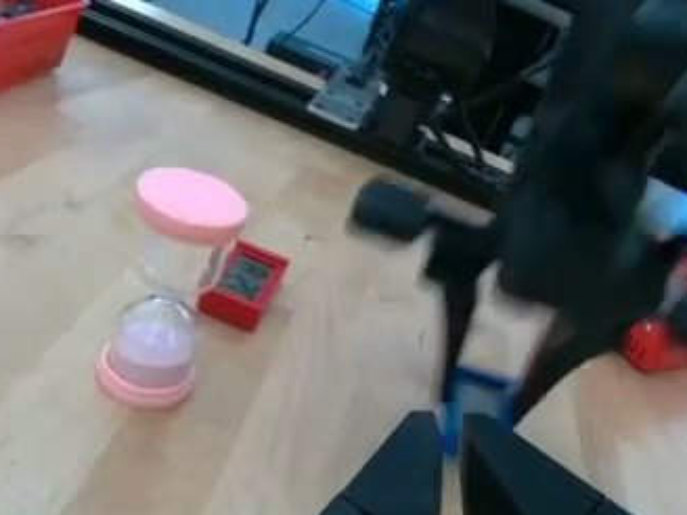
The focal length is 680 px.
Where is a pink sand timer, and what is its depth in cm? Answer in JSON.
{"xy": [195, 208], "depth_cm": 25.9}
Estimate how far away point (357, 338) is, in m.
0.406
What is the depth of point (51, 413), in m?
0.281
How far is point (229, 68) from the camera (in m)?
0.667
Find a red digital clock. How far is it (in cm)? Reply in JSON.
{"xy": [237, 300], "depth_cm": 36.4}
